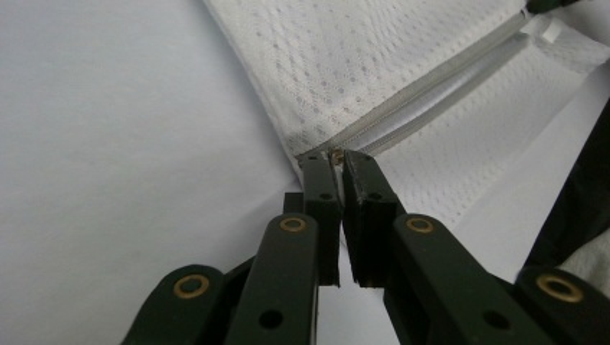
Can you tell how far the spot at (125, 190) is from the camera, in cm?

Approx. 10.2 cm

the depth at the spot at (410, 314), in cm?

Approx. 7.0 cm

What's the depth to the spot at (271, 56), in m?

Approx. 0.120 m

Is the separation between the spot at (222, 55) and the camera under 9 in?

Yes

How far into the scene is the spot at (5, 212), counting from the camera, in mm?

Approx. 88 mm

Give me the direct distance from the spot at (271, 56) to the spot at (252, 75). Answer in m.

Approx. 0.012 m

